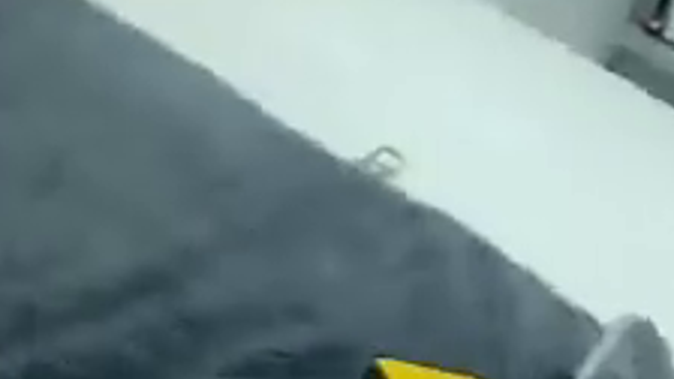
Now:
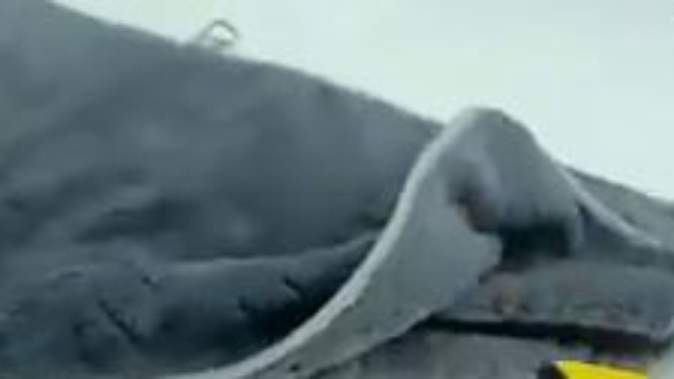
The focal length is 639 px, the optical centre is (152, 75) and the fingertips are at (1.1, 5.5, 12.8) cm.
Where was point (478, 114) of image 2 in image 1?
[631, 323]
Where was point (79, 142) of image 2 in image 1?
[259, 260]
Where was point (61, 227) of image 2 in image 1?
[225, 355]
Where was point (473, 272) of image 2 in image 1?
out of view
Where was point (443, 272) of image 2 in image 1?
out of view
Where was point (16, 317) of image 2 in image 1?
out of view
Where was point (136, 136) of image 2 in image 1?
[313, 265]
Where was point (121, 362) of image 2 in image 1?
out of view
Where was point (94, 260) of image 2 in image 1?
out of view
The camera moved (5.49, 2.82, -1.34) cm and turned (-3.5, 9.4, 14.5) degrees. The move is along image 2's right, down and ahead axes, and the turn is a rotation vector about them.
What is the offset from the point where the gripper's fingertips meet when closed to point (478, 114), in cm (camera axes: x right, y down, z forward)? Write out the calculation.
In image 1: (631, 323)
Lens distortion: too large to triangulate
Depth by eye ≈ 25.5 cm
Right of the camera ≈ 14.4 cm
Down from the camera ≈ 1.7 cm
From the fingertips = (right, down, depth) - fingertips = (14.4, 1.7, 25.5) - (1.1, 5.5, 12.8) = (13.3, -3.8, 12.7) cm
Would closing now pinch that exact spot? no
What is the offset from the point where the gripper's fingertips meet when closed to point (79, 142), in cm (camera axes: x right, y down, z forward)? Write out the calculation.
In image 1: (259, 260)
Lens distortion: small
With the camera's turn undone = (259, 260) rotated by (3.5, -9.4, -14.5) degrees = (190, 197)
Disparity in x = 190 - 79 = 111 px
Pixels from centre = 190 - 152 = 38 px
Depth = (focal length × move right - pixels from centre × move ahead) / disparity = (639 × 5.49 - 38 × (-1.34)) / 111 = (3508.11 - (-50.92)) / 111 = 3559.03 / 111 = 32.1 cm
Right of the camera = (x - centre x) × depth / focal length = (79 - 152) × 32.1 / 639 = -3.7 cm
Down from the camera = (y - centre y) × depth / focal length = (142 - 75) × 32.1 / 639 = 3.4 cm
From the fingertips = (right, down, depth) - fingertips = (-3.7, 3.4, 32.1) - (1.1, 5.5, 12.8) = (-4.8, -2.1, 19.3) cm
Would closing now pinch that exact spot? no
